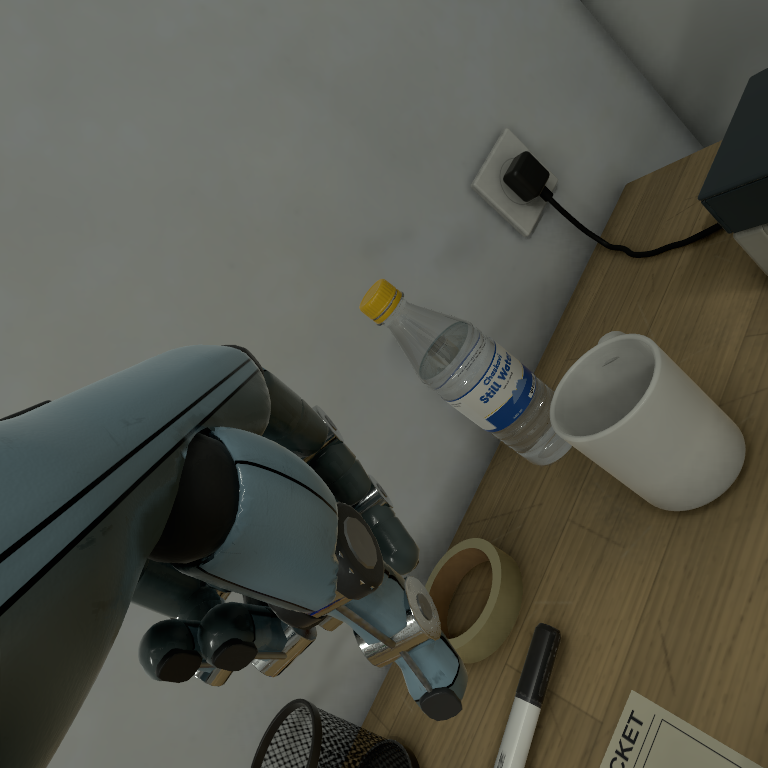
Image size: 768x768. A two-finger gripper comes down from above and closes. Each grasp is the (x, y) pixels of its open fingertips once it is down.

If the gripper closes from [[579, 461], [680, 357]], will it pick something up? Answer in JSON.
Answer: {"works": true}

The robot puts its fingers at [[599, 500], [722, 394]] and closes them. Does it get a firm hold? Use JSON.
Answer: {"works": false, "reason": "slips"}

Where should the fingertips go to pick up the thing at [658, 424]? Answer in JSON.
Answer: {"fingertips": [[580, 461], [684, 359]]}

